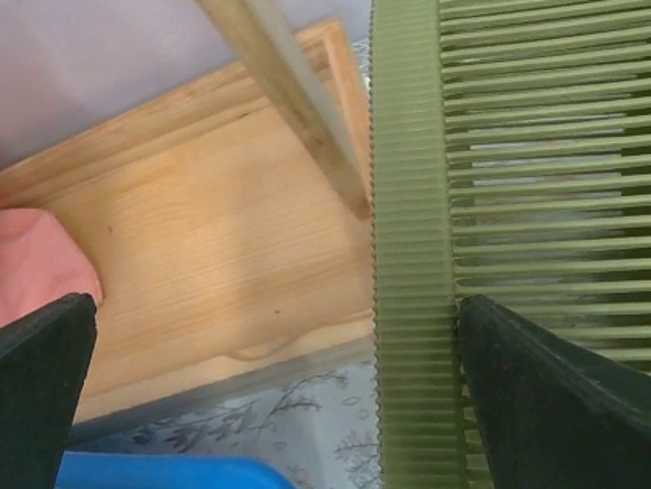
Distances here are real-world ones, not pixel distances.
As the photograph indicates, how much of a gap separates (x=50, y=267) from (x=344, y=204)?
0.805ft

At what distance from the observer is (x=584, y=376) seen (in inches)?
3.86

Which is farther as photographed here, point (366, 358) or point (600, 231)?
point (366, 358)

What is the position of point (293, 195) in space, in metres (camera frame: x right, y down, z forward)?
(-0.024, -0.037, 0.454)

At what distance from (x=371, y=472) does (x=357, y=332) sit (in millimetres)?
91

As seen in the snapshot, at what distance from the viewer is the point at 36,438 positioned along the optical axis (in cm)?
11.4

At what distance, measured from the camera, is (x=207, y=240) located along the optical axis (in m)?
0.465

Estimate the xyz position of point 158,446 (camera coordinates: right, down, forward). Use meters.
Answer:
(-0.119, 0.143, 0.426)

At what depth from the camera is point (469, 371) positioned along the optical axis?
14.5 cm

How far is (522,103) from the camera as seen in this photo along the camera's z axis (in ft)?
0.570

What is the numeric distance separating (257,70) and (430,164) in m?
0.134

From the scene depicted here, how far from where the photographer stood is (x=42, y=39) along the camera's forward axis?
0.414 meters

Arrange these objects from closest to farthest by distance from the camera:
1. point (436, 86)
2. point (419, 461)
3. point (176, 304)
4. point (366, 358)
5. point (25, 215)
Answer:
point (419, 461) → point (436, 86) → point (366, 358) → point (176, 304) → point (25, 215)

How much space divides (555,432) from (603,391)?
1.4cm

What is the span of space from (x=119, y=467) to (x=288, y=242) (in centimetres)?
19.8

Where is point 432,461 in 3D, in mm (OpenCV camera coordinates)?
(25, 52, 148)

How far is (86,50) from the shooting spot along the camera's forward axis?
1.416ft

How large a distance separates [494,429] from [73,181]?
1.554 feet

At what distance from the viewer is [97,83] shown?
0.462 m

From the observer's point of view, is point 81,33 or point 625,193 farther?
point 81,33

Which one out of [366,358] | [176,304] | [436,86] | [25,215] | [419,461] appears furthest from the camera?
[25,215]

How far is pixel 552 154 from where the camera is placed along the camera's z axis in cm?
16.9

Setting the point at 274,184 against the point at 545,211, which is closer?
the point at 545,211
